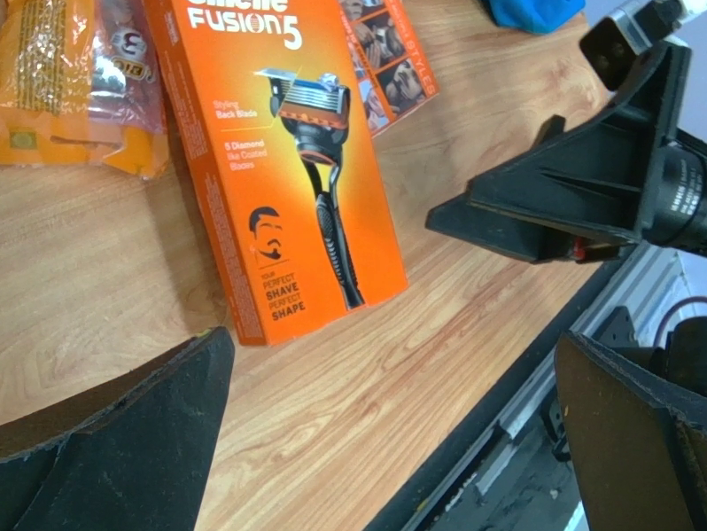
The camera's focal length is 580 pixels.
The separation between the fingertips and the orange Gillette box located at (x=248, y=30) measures 197 mm.
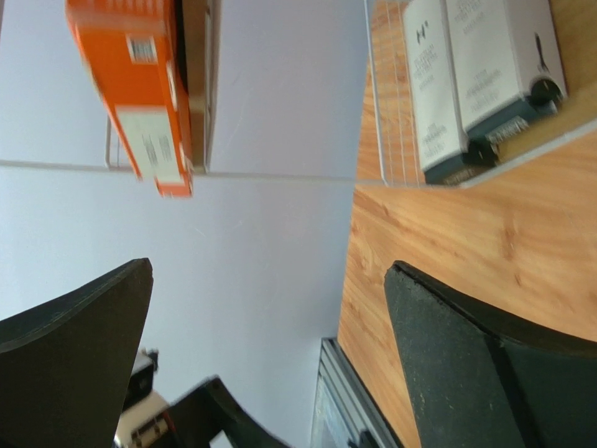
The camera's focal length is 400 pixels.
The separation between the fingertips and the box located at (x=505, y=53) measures 230 mm.
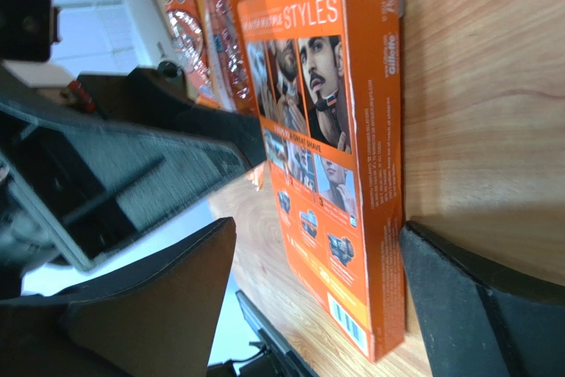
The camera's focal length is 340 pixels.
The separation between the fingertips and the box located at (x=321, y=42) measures 75 mm.
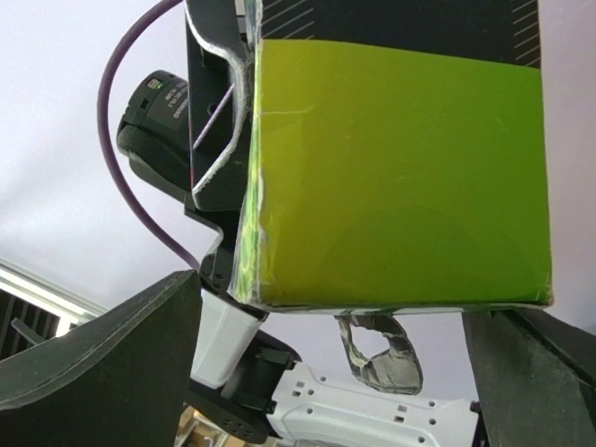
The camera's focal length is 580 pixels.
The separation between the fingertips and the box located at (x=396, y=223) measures 57 mm.
